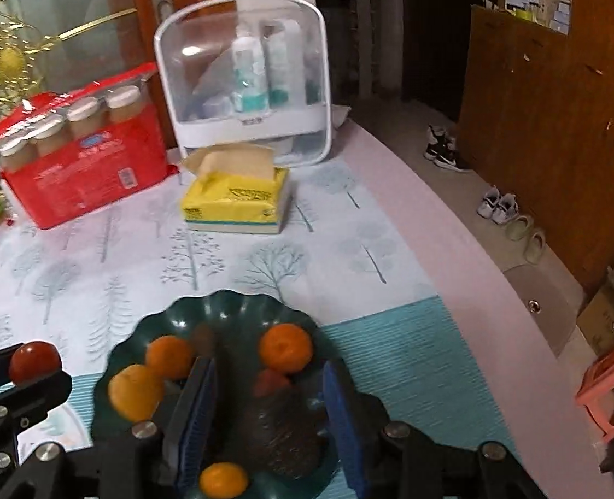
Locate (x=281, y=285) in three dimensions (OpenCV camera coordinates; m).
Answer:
(-0.028, 0.041, 0.375)

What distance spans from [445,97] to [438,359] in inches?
104.84

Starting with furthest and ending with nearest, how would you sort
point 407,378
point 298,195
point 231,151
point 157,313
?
point 298,195
point 231,151
point 157,313
point 407,378

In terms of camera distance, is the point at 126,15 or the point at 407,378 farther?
the point at 126,15

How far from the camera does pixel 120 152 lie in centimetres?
46.2

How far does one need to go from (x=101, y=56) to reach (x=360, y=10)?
2692 mm

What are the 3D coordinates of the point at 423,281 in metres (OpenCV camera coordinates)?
(0.137, 0.035, 0.375)

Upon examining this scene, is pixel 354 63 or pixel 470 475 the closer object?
pixel 470 475

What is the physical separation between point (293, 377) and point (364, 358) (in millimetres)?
73

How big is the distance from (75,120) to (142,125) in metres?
0.113

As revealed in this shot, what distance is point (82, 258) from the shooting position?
41.9 cm

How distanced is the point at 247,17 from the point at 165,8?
0.674 ft

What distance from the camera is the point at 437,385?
28.2cm

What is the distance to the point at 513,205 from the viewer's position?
1536 mm

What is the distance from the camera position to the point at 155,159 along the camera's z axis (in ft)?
1.694

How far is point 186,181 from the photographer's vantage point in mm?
545

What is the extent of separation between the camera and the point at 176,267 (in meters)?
0.400

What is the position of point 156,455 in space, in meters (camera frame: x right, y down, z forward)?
(-0.036, 0.050, 0.065)

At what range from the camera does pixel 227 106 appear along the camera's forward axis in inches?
18.75

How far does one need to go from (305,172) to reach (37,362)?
0.485 meters

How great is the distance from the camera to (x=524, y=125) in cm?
138.5

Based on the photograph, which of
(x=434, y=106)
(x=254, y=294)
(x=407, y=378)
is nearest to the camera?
(x=407, y=378)
